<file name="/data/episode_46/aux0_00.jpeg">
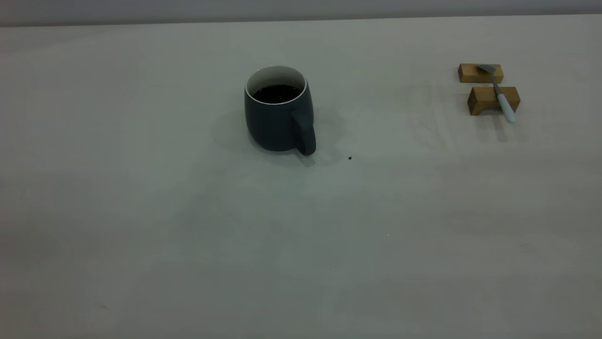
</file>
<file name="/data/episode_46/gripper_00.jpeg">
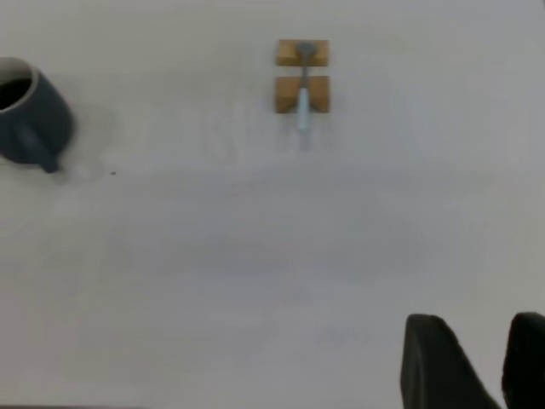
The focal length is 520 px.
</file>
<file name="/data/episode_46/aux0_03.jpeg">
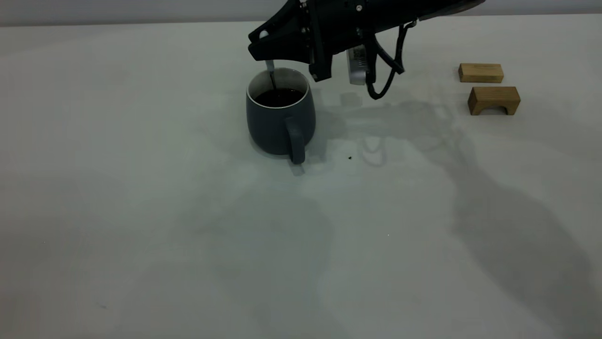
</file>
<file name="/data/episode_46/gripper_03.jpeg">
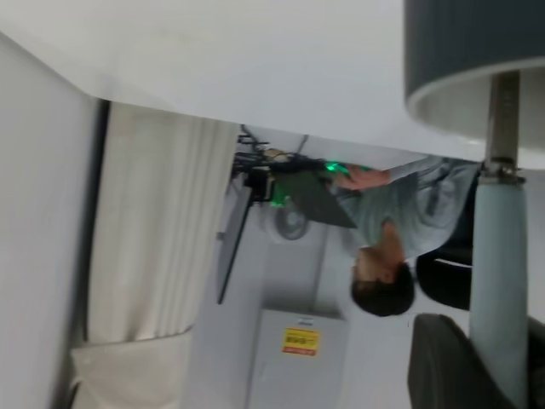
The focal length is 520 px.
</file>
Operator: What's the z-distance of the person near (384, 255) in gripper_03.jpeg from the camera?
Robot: approx. 211.9 centimeters
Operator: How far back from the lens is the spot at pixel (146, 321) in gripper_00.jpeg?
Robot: approx. 48.0 centimeters
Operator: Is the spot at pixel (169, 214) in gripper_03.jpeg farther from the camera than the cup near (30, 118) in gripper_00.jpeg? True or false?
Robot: true
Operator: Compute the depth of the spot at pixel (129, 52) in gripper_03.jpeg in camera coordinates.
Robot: approx. 45.3 centimeters
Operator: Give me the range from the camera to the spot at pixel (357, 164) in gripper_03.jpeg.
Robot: approx. 163.1 centimeters
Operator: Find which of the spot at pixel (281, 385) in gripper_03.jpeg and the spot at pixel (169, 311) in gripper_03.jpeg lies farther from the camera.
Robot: the spot at pixel (281, 385) in gripper_03.jpeg
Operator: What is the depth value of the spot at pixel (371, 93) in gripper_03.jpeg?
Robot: approx. 45.4 centimeters
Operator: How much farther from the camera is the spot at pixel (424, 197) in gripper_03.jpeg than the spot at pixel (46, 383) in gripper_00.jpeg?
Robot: 149.6 centimeters
